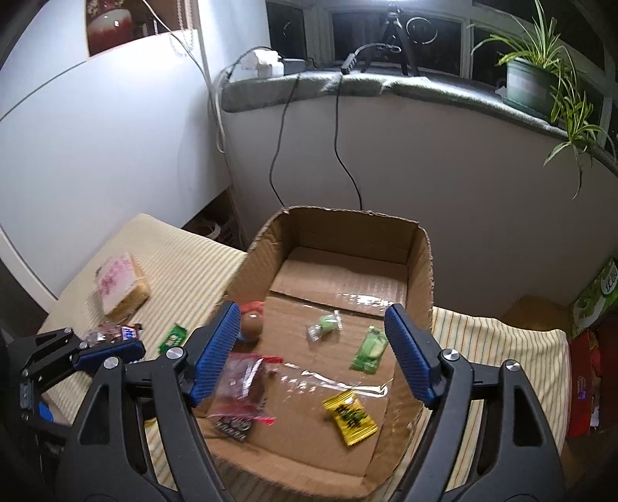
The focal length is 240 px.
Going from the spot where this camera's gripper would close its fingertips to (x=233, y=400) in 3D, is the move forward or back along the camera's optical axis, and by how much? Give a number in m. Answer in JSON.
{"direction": "forward", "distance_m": 0.022}

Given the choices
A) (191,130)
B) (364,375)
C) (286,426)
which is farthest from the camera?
(191,130)

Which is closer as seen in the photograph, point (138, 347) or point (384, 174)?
point (138, 347)

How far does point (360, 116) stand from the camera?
40.9 cm

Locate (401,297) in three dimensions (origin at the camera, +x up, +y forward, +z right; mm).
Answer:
(-58, 241, 99)

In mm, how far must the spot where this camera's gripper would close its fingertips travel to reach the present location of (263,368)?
93

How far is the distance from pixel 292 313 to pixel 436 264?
0.467 m

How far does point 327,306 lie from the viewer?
0.248 metres

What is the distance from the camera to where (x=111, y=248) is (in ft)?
1.188

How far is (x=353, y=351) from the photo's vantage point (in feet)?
0.683

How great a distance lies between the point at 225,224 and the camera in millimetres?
789

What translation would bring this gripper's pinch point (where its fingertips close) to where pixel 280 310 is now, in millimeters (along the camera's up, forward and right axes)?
(-36, 120, -33)

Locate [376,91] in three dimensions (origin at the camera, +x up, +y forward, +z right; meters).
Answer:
(0.279, 0.361, 0.121)

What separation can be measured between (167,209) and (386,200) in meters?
0.548

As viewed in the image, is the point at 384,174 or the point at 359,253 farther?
the point at 384,174

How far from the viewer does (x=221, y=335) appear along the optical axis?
3.49 inches

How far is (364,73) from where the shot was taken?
39.0 centimetres

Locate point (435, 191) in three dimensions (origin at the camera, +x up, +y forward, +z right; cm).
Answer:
(10.8, 43.9, 26.2)

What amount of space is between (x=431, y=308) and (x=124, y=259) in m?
0.383

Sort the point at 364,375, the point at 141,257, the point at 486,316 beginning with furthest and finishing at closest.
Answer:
the point at 486,316, the point at 141,257, the point at 364,375

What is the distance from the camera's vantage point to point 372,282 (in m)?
0.260

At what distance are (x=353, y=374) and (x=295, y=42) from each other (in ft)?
4.197

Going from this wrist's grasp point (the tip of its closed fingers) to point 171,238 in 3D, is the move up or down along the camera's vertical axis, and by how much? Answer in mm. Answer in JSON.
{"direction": "up", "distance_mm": 46}

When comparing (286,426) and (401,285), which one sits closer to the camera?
(286,426)

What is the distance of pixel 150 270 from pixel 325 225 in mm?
279

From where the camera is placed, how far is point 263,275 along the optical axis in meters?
0.257

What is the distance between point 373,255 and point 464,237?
1.105ft
